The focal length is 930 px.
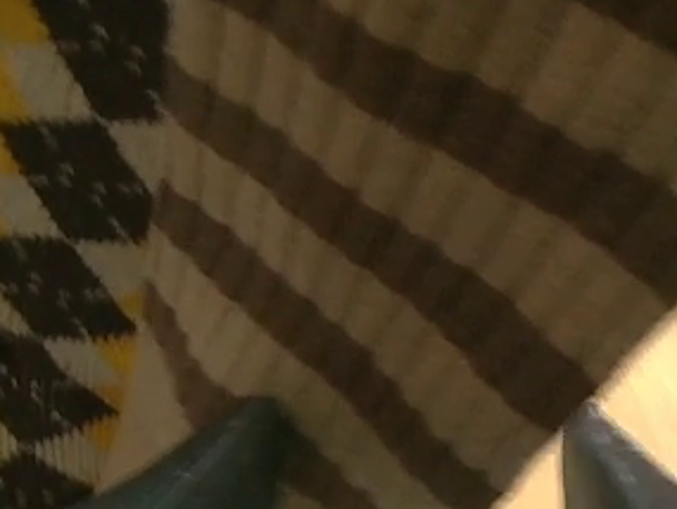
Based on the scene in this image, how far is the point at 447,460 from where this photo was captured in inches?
4.63

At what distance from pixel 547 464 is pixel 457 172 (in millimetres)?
336

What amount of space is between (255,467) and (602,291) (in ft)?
0.190

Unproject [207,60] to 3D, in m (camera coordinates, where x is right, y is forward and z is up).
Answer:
(-0.016, 0.119, 0.024)

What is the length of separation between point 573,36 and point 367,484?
7.1 cm

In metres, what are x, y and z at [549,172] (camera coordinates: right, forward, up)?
(0.021, 0.090, 0.008)

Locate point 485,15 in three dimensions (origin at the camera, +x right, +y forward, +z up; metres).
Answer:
(0.014, 0.088, 0.023)

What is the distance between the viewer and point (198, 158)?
12.7cm

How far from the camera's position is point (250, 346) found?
5.33 inches

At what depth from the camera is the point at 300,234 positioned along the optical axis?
0.119 meters

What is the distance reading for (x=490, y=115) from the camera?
0.092 m

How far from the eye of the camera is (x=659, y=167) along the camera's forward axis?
0.275 ft

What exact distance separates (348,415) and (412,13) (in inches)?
2.27

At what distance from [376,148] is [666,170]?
33 millimetres

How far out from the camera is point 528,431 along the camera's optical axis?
108 mm

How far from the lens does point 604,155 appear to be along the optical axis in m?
0.086

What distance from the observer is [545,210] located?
0.092 meters
